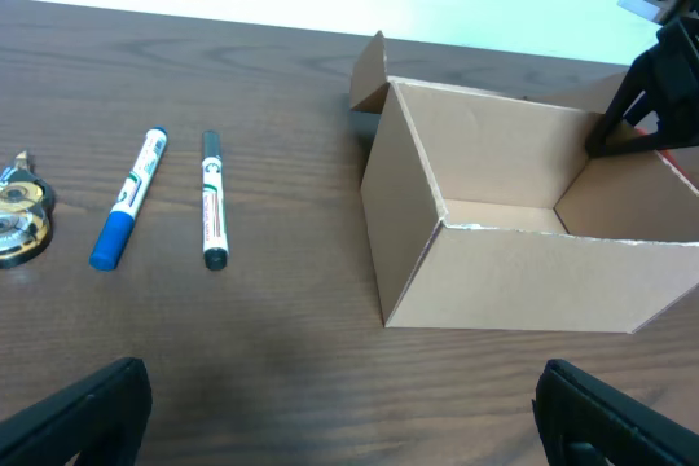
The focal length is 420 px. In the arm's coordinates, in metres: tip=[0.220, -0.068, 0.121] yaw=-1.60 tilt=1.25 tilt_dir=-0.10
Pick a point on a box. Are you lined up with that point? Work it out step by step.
Box: at (533, 237)
Going straight down, the gripper lands: below the image
Offset right in the image: about 0.110 m
Offset up in the image: about 0.106 m
Image right, in the arm's axes = (cos(yaw), sin(yaw)) = (cos(-1.60), sin(-1.60)) = (-0.029, -1.000)
Image up, in the arm's axes = (-sin(yaw), cos(yaw)) = (1.000, -0.029)
Move = offset right * image right + offset up * image up = 0.110 * (-0.029, -1.000) + 0.106 * (1.000, -0.029) = (0.103, -0.113) m
New position = tip + move = (0.220, -0.068) + (0.103, -0.113) = (0.323, -0.181) m
Length of the move = sqrt(0.103^2 + (-0.113)^2) = 0.153 m
Lined up (within 0.02 m)? 0.153 >= 0.02, so no
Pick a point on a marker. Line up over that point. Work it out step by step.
Marker: at (117, 232)
Going straight down, the gripper lands: below the image
Offset right in the image: about -0.117 m
Offset up in the image: about 0.143 m
Image right, in the arm's axes = (cos(yaw), sin(yaw)) = (cos(-1.60), sin(-1.60)) = (-0.029, -1.000)
Image up, in the arm's axes = (-sin(yaw), cos(yaw)) = (1.000, -0.029)
Move = offset right * image right + offset up * image up = -0.117 * (-0.029, -1.000) + 0.143 * (1.000, -0.029) = (0.146, 0.113) m
New position = tip + move = (0.220, -0.068) + (0.146, 0.113) = (0.366, 0.045) m
Length of the move = sqrt(0.146^2 + 0.113^2) = 0.185 m
Lined up before the move (within 0.02 m)? 0.185 >= 0.02, so no
